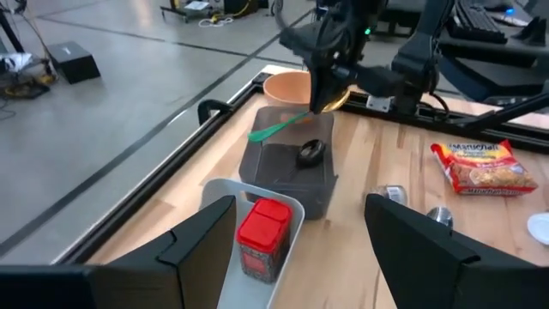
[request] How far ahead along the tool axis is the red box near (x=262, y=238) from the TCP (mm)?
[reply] 154 mm ahead.
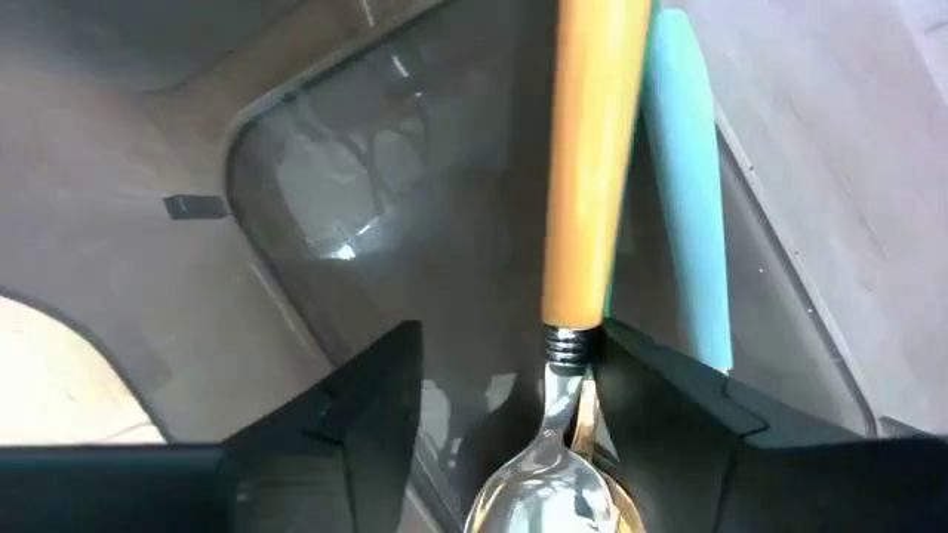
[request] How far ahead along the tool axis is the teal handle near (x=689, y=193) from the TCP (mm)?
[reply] 13 mm ahead.
